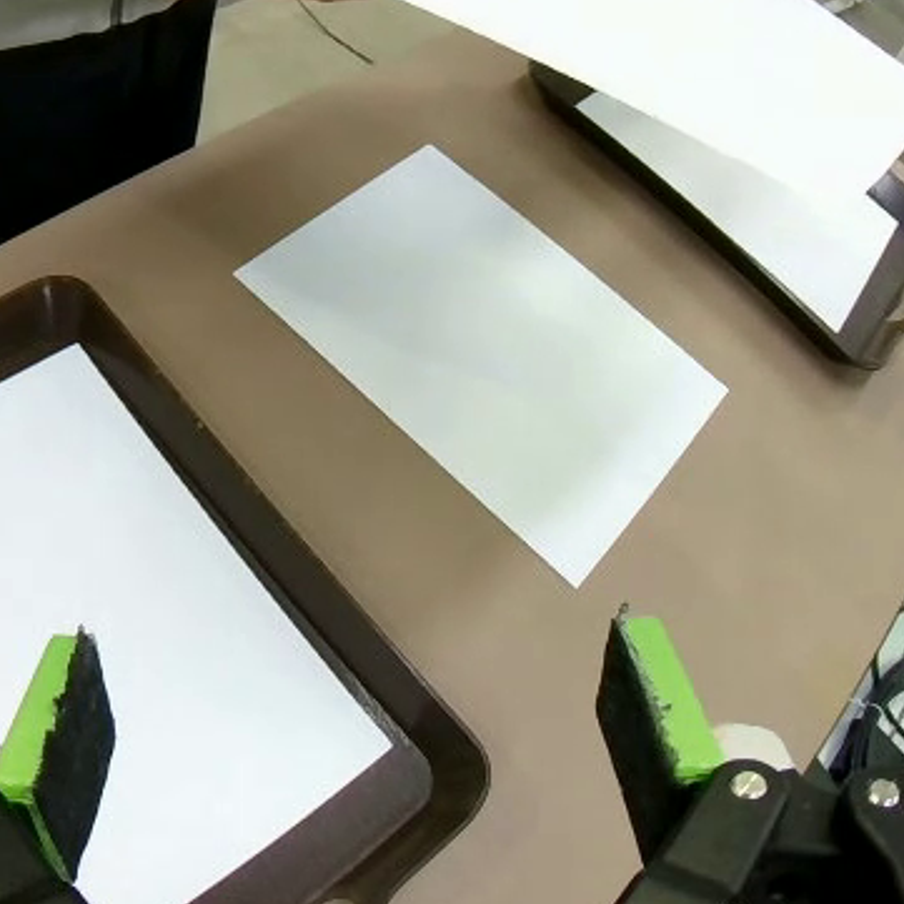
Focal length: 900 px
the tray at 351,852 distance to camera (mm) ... 408
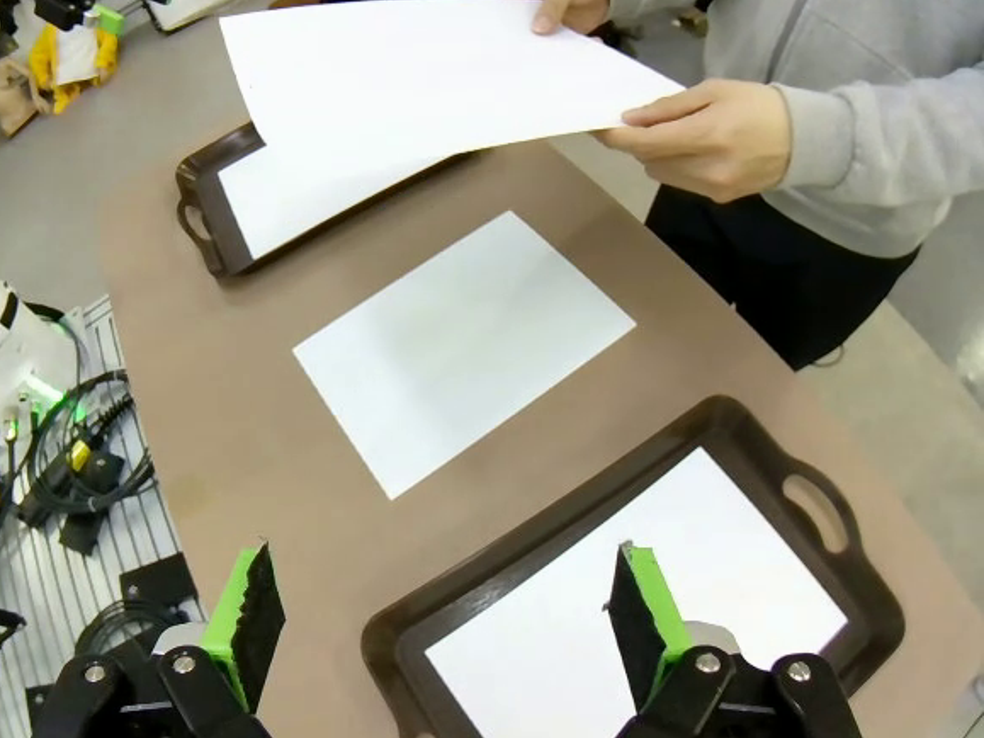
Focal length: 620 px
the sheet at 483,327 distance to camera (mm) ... 623
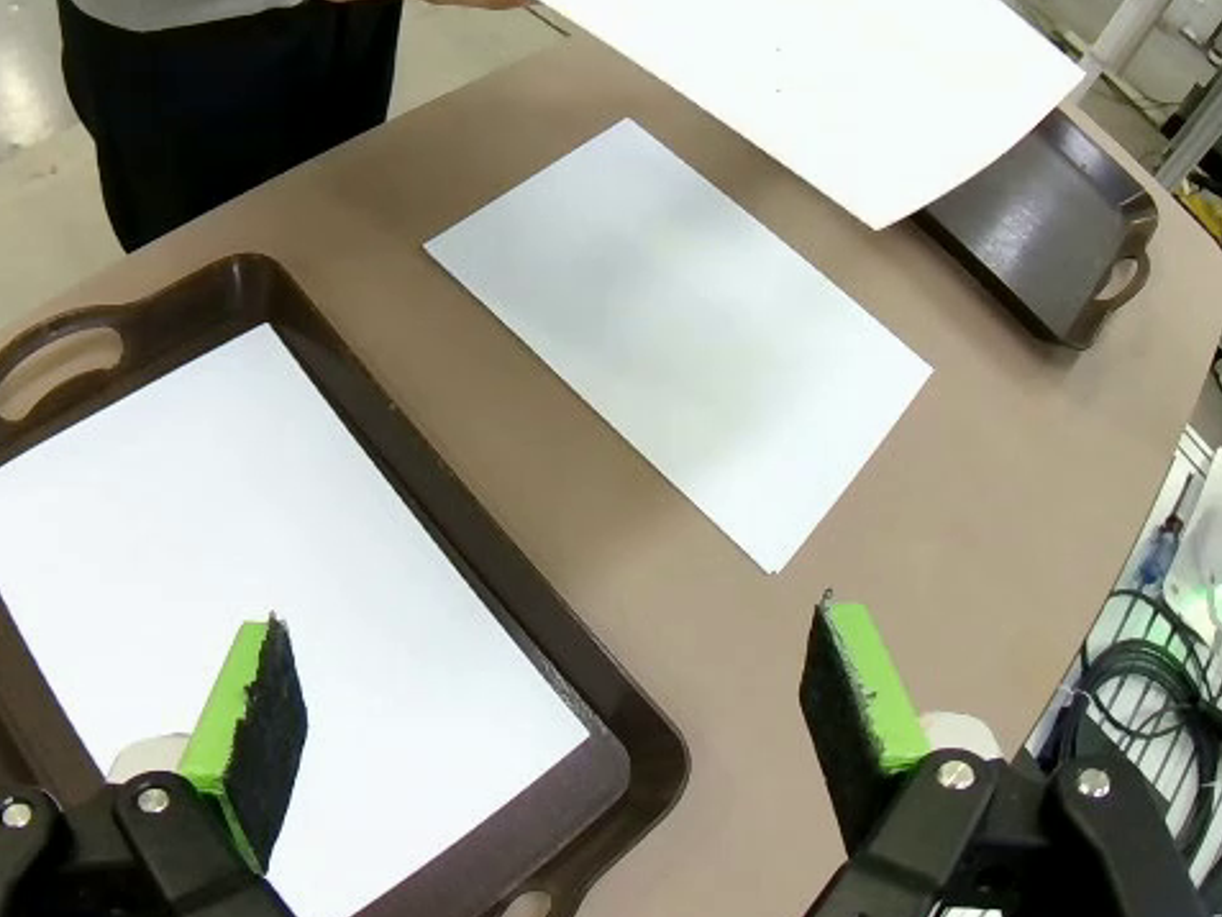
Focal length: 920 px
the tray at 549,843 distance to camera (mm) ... 408
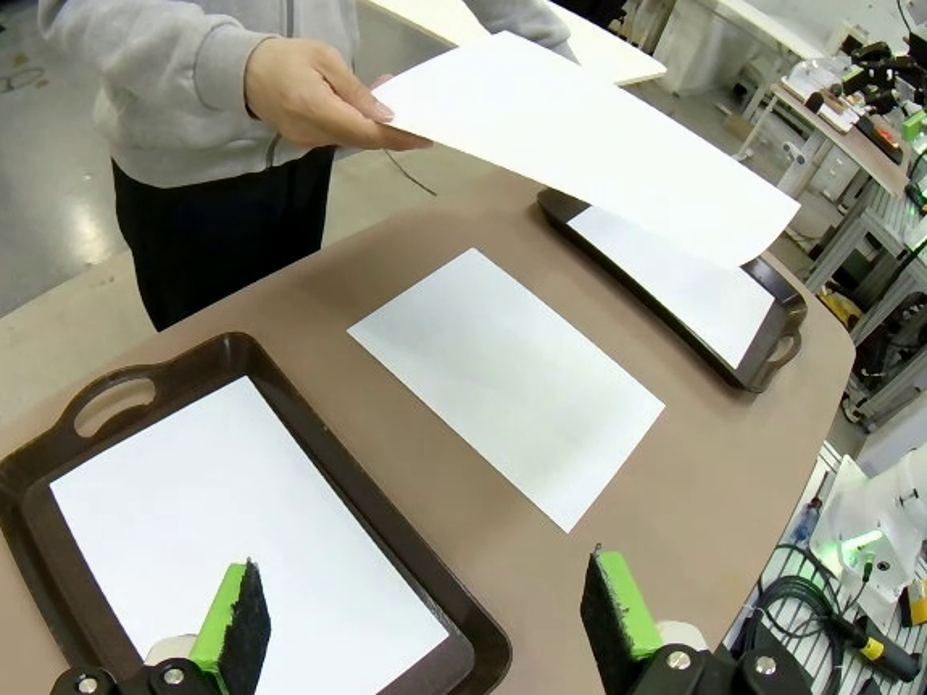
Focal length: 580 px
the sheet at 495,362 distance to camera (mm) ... 603
